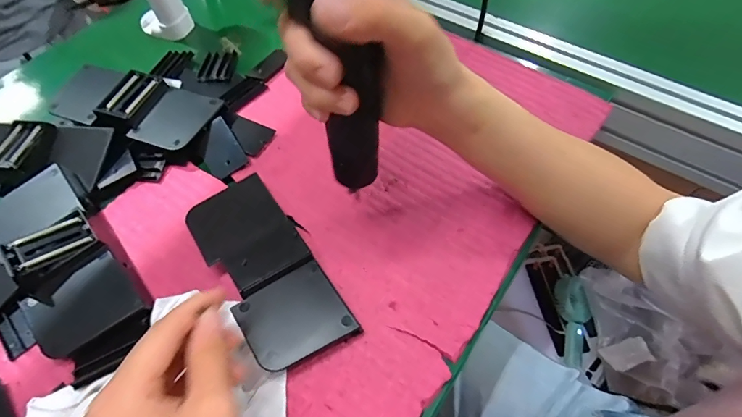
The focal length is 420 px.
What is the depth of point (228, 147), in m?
0.400
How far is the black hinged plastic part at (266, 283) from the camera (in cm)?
33.0
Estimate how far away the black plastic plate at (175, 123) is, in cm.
40.1
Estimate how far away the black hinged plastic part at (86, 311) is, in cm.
31.0
